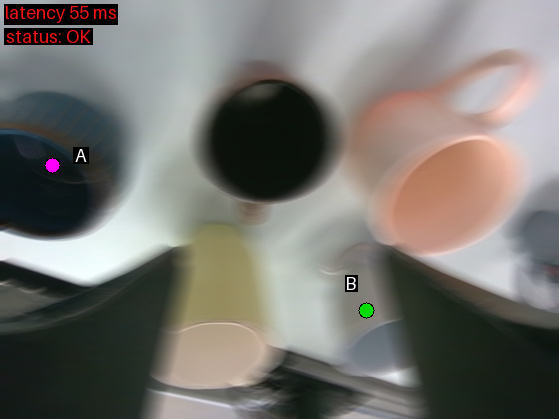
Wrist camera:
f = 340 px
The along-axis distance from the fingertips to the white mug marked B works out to 30 millimeters.
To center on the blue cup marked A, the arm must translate left.
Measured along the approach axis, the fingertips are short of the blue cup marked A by 94 millimeters.
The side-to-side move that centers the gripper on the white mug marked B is 68 millimeters to the right.
